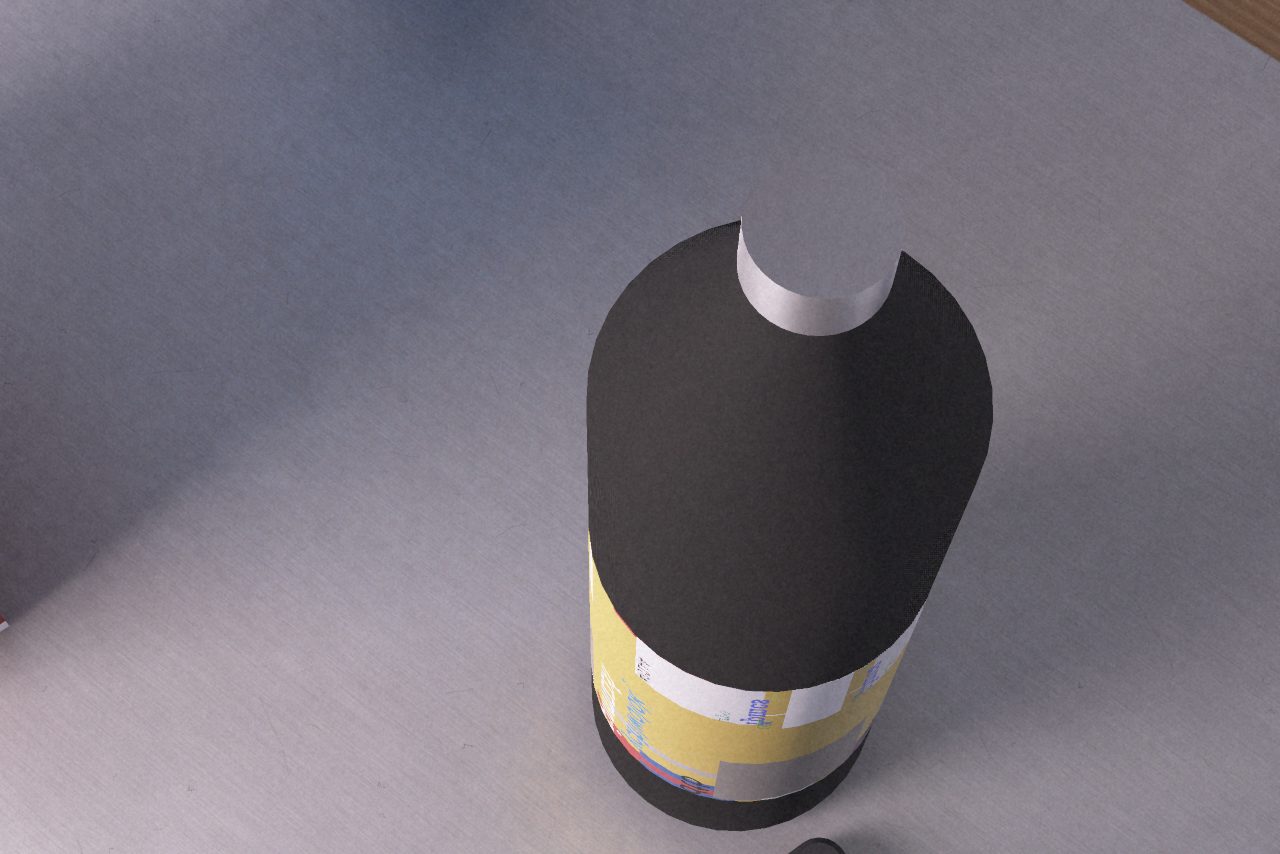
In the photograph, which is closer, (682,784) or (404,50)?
(682,784)

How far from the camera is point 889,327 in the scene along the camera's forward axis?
16.75 inches

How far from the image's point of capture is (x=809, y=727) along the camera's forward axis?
56.8 centimetres

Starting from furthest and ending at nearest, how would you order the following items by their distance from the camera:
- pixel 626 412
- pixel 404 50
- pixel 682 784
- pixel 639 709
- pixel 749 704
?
pixel 404 50, pixel 682 784, pixel 639 709, pixel 749 704, pixel 626 412

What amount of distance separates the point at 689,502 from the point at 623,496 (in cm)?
1.9

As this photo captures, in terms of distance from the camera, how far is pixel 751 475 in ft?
1.445

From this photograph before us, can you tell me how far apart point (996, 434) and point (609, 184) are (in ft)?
0.518

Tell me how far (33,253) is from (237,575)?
138 mm

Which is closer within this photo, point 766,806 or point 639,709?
point 639,709

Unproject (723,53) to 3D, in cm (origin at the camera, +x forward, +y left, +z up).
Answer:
(78.0, -3.0, 13.2)

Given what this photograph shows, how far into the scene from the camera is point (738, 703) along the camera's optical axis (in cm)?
54.1

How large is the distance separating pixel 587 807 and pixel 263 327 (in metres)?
0.196

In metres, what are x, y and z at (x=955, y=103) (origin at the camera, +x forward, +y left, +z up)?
(0.773, -0.111, 0.114)

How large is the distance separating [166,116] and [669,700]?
32.2 centimetres

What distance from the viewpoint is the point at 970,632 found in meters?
0.698

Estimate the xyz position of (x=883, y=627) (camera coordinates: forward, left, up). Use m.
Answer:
(0.507, -0.056, -0.046)

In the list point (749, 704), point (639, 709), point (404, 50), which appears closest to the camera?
point (749, 704)

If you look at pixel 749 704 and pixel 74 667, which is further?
pixel 74 667

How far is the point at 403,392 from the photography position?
0.728m

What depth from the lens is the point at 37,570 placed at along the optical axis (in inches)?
27.63

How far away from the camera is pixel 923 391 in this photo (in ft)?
1.448

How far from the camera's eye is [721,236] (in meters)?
0.456

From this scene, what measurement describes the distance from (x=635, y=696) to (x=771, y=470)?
159 mm
